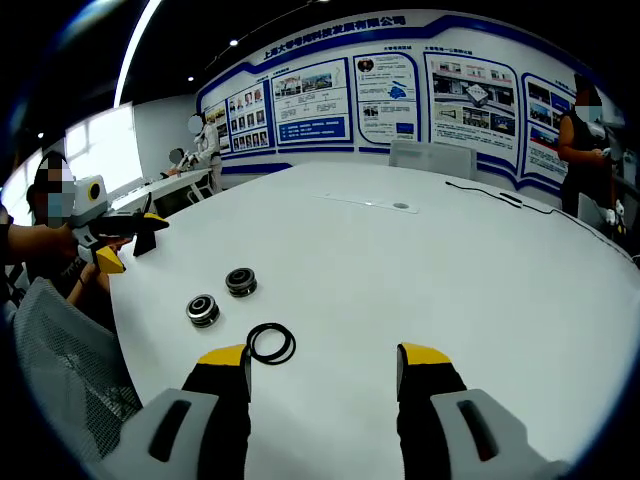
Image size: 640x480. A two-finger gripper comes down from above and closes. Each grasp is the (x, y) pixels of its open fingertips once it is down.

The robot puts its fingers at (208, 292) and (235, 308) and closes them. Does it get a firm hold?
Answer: No

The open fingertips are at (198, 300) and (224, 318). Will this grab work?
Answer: Yes

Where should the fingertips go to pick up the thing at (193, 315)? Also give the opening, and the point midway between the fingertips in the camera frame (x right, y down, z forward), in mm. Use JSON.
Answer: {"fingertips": [[184, 326], [224, 302]], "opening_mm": 63, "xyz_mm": [-146, 81, 220]}

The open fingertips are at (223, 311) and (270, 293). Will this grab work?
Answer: No

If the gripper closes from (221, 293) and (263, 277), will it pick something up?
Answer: Yes

